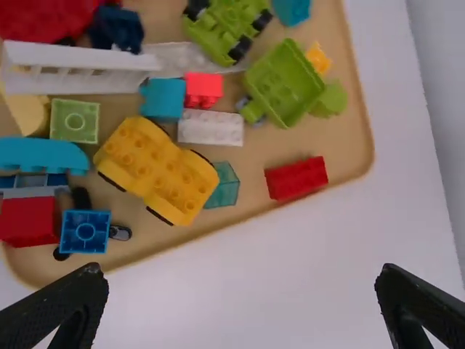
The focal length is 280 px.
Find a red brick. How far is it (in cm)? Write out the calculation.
Location: (296, 178)
Edge pixels: (268, 188), (326, 171)
Size in pixels = √((326 − 268)² + (188 − 171)²) = 60 px
Actual size ≈ 6.6 cm
Distance from the camera = focal length × actual size / size in pixels = 280 × 6.6 / 60 = 30.8 cm
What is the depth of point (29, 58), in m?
0.163
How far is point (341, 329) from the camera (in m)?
0.338
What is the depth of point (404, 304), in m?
0.080
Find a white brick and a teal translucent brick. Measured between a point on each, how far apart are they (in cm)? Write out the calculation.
White brick: at (211, 128), depth ≈ 26.8 cm
Teal translucent brick: at (224, 185), depth ≈ 26.0 cm
Difference across the image ≈ 5.5 cm
Depth difference = 26.8 − 26.0 = 0.8 cm
Total distance = √(difference across the image² + depth difference²) = √(5.5² + 0.8²) = 5.6 cm
